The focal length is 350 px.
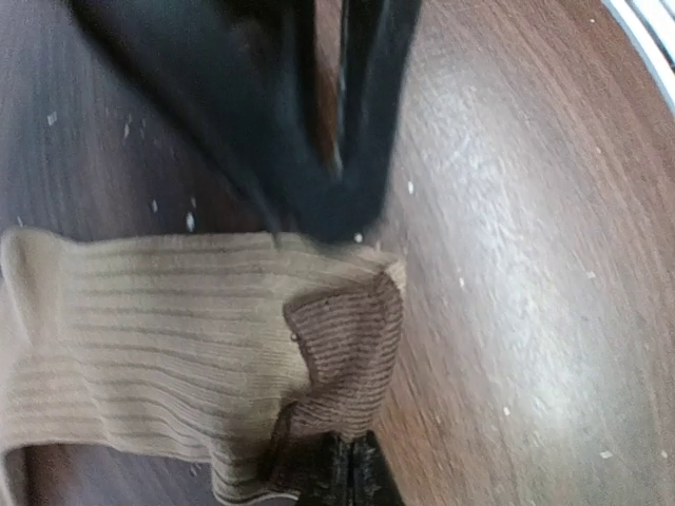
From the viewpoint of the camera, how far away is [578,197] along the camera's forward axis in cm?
9.5

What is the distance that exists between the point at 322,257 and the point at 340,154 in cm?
3.1

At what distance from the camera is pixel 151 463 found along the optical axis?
0.337 ft

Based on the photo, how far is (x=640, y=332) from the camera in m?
0.091

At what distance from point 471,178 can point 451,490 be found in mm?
97

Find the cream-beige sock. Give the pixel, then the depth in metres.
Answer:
[158,337], 0.102 metres

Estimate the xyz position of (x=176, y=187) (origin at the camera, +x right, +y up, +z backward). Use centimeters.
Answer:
(-5.6, 2.5, -10.7)

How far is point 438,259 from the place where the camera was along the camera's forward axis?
9.8cm

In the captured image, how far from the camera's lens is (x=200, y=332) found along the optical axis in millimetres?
101

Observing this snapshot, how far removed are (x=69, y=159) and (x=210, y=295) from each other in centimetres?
9.2

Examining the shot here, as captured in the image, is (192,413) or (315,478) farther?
(192,413)

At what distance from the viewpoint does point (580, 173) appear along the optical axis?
0.096m

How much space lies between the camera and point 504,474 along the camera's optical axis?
0.304ft

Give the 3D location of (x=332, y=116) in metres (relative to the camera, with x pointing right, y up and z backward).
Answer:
(-0.004, 0.045, -0.103)

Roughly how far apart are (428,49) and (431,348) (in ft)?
0.315

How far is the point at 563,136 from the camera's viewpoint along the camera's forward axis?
0.317 feet

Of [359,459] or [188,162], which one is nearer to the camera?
[359,459]
